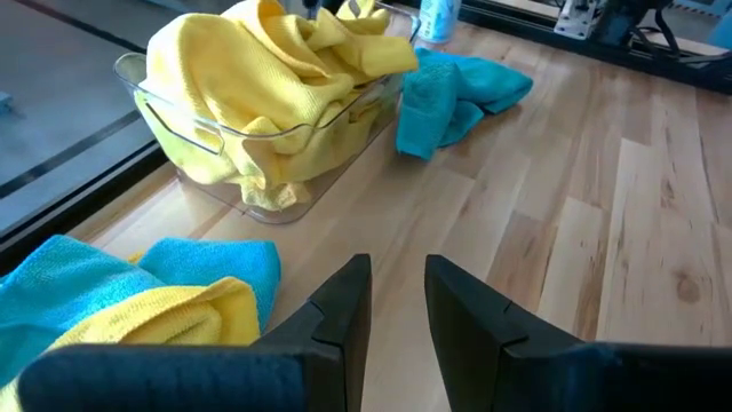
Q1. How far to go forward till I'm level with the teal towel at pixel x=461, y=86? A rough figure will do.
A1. 34 centimetres.

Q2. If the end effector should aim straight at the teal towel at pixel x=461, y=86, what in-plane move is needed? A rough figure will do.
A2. 9 centimetres to the right, 4 centimetres up.

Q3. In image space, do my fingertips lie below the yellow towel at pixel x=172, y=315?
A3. No.

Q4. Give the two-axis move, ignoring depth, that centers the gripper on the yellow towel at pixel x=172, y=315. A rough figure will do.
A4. 12 centimetres to the left, 7 centimetres down.

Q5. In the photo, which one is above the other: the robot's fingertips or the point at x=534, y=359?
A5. The robot's fingertips.

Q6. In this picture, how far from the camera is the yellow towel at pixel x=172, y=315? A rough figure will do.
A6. 20 centimetres.

